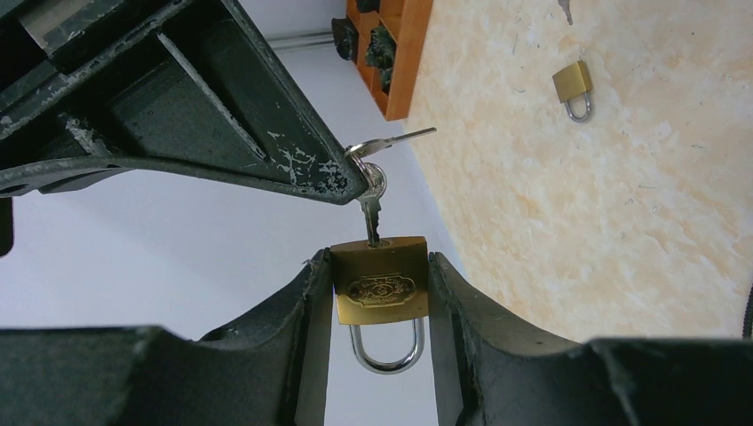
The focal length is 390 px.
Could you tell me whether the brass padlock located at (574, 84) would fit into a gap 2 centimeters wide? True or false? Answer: false
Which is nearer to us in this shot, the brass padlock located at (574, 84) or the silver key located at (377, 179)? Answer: the silver key
